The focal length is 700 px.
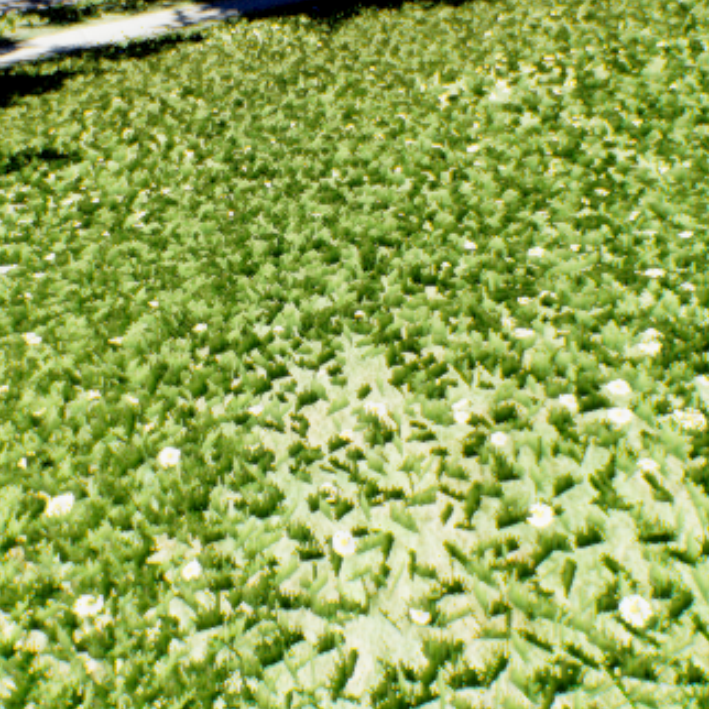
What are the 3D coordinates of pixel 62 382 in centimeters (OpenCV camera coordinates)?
(-132, 12, 311)

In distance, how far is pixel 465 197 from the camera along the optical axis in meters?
4.17

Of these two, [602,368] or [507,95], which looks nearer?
[602,368]

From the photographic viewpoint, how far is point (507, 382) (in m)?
2.83

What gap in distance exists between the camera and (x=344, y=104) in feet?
19.8

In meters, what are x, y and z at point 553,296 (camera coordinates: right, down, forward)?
(0.89, -0.29, 3.31)

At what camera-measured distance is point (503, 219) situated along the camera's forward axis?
390 cm

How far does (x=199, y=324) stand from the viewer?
336cm

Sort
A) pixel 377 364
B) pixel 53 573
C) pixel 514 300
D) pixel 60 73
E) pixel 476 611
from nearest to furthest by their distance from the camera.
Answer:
pixel 476 611 → pixel 53 573 → pixel 377 364 → pixel 514 300 → pixel 60 73

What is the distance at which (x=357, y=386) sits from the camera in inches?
119

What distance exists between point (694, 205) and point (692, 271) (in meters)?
0.58

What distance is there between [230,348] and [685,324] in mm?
1920

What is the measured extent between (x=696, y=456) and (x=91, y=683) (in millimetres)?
2009

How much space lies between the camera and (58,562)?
8.03ft

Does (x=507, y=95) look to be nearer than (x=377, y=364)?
No

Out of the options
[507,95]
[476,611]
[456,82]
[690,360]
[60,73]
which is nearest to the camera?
[476,611]

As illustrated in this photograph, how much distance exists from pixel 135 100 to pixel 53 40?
4381 millimetres

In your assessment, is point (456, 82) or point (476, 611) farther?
point (456, 82)

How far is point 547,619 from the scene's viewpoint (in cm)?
217

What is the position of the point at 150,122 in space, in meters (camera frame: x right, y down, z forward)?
(-1.91, -2.18, 6.20)

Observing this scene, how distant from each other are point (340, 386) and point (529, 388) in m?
0.75

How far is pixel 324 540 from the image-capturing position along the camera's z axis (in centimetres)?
244

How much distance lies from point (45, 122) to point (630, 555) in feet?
21.8
